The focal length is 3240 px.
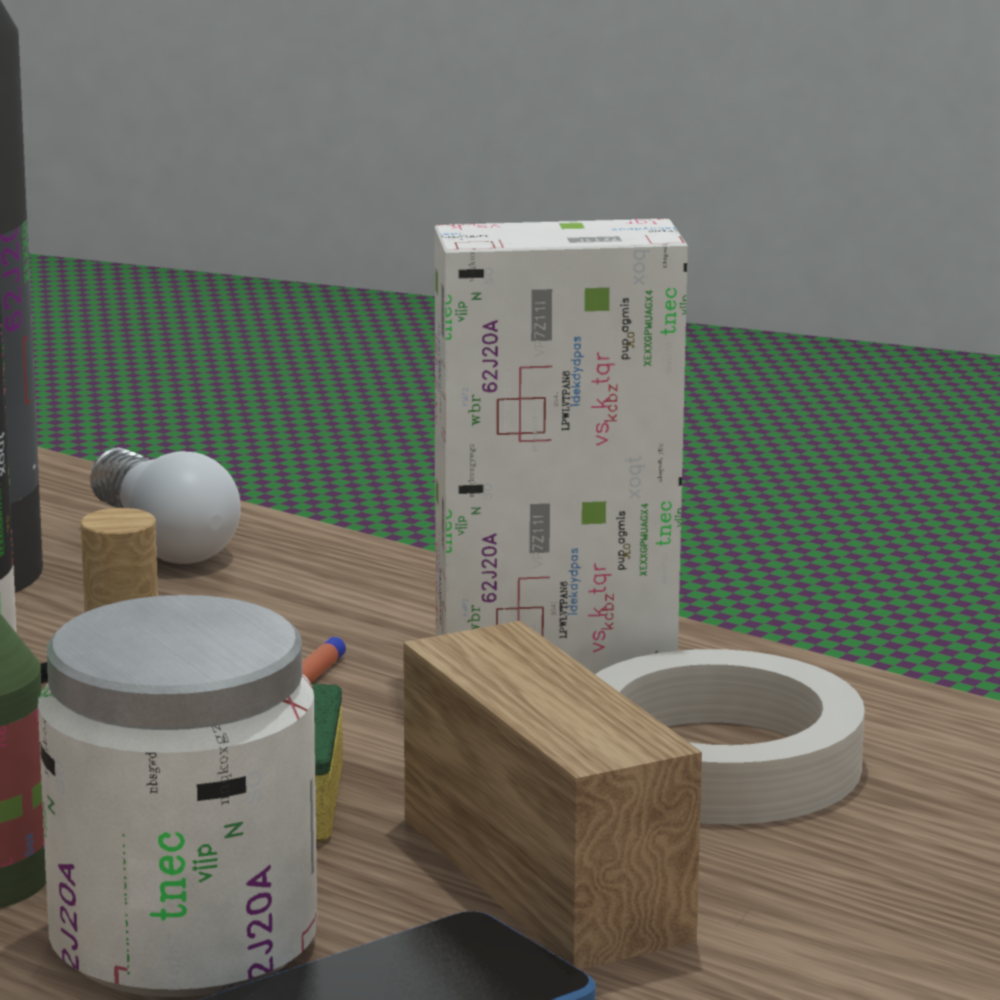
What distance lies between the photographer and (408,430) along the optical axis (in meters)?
3.665

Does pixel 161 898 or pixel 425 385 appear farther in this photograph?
pixel 425 385

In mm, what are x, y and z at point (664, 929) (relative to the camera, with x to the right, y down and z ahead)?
(54, 140, 1060)

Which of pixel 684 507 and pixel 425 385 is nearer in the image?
pixel 684 507

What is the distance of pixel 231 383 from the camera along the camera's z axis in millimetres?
3828

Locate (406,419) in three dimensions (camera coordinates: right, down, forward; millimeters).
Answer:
(-107, -92, 3702)

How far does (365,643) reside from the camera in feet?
4.306

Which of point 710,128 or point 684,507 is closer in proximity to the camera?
point 684,507

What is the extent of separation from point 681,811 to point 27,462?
1.370ft

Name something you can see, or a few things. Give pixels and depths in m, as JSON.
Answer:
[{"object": "bulb", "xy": [175, 499], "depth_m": 1.370}]

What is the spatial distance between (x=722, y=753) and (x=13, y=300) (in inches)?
14.63

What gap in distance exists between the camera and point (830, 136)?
3937mm

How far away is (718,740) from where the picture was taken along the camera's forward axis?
1.222 metres

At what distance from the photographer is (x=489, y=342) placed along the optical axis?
1203mm

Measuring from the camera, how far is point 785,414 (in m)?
3.726

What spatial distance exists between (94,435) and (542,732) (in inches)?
103.56

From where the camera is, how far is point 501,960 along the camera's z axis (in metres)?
1.037

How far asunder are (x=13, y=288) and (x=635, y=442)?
27.8 centimetres
